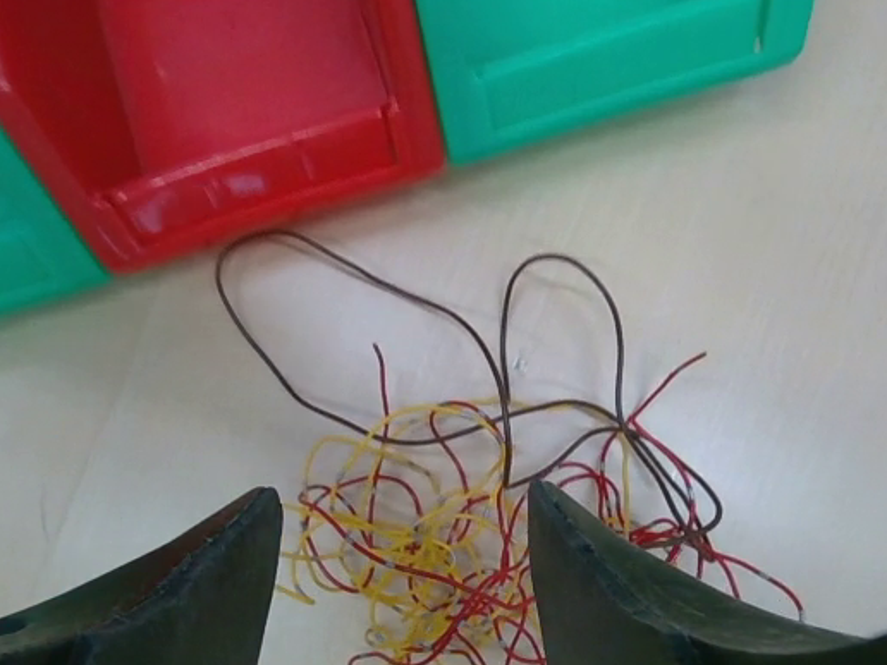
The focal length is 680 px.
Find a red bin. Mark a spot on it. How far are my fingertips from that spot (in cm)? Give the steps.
Where the fingertips would meet: pixel (402, 499), depth ≈ 14.9 cm
Red bin: pixel (184, 122), depth ≈ 26.5 cm
Forward = object depth - fingertip depth = 26.5 - 14.9 = 11.6 cm
Right of the fingertips ≈ -9.0 cm
Down from the fingertips ≈ -13.3 cm
Straight-line distance = √(forward² + right² + down²) = √(11.6² + (-9.0)² + (-13.3)²) = 19.8 cm
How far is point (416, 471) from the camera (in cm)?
25.5
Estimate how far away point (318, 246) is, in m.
0.262
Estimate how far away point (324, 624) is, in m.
0.254
